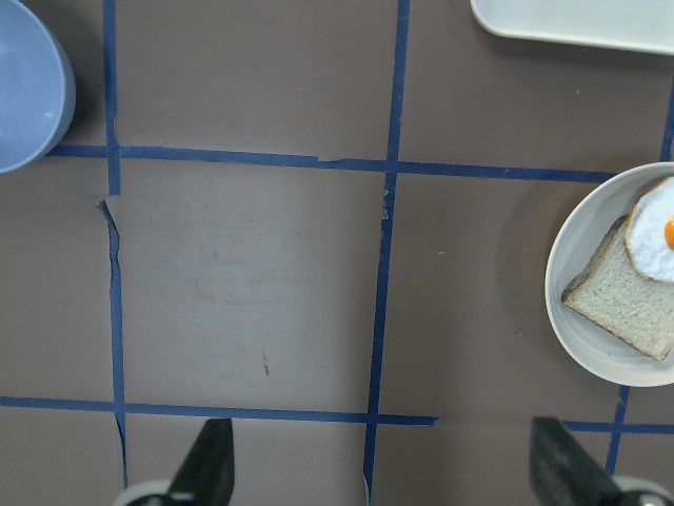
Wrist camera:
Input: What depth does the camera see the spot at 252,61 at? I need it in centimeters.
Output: 41 cm.
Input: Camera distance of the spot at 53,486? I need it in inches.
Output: 19 in.
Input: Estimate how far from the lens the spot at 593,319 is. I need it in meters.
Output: 0.44 m.
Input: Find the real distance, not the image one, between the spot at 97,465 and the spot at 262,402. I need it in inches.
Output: 7 in.
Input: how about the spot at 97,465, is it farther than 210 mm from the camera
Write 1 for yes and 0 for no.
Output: 1
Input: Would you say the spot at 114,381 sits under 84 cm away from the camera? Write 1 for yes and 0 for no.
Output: 1
